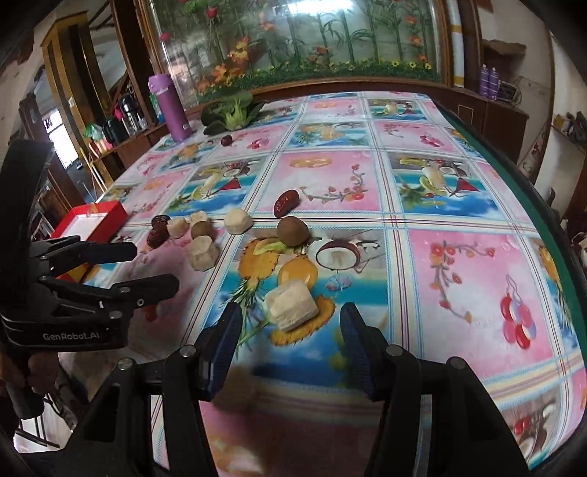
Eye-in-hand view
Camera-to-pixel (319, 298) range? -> 5.8 inches
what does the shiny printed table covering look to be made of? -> plastic or vinyl
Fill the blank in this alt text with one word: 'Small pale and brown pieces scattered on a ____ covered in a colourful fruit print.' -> table
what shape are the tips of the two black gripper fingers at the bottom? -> rounded
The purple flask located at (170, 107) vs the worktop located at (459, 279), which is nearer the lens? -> the worktop
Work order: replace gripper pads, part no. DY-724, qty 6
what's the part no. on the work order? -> DY-724
